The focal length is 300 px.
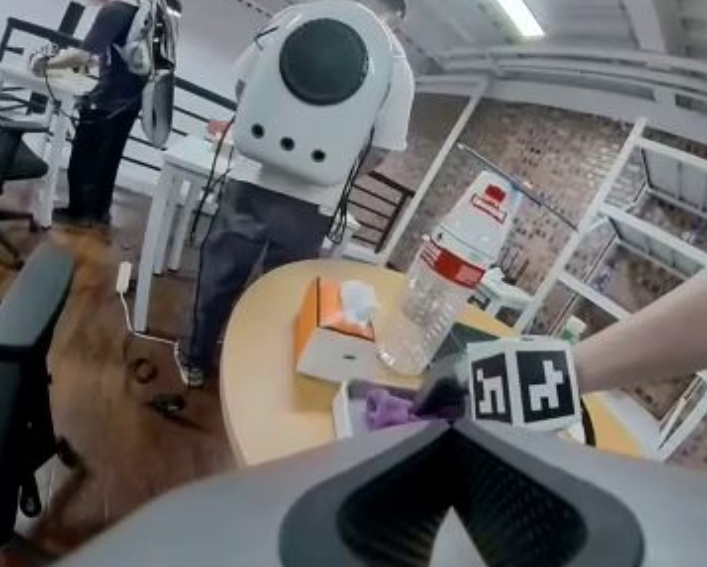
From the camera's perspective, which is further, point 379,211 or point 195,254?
point 379,211

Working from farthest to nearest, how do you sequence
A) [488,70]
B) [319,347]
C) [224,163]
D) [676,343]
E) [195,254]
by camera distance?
1. [488,70]
2. [195,254]
3. [224,163]
4. [319,347]
5. [676,343]

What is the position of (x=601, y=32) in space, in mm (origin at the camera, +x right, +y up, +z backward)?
(1748, 1999, -1346)

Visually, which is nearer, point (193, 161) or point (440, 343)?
point (440, 343)

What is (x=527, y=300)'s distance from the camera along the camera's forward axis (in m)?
1.635

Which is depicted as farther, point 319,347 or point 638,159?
point 638,159

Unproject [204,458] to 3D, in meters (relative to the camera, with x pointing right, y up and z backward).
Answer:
(-0.546, -0.599, -0.978)

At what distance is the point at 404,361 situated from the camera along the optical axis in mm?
475

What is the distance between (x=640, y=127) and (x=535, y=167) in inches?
49.40

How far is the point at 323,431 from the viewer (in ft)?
1.073

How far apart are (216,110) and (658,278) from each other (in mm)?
4108

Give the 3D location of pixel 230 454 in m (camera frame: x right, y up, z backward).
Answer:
(-0.472, -0.611, -1.033)

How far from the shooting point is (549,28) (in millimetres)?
1734

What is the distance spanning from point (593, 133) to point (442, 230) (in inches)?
95.63

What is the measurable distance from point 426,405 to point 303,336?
181mm

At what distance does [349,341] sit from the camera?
38.1 centimetres

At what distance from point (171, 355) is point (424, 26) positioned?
411.9cm

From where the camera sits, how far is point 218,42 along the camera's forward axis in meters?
3.208

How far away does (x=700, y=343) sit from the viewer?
0.120 meters

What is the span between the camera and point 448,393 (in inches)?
11.86

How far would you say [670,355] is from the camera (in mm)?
140

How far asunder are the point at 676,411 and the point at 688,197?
127.3 cm

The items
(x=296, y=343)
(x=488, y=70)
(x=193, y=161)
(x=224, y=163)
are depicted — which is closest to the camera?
(x=296, y=343)
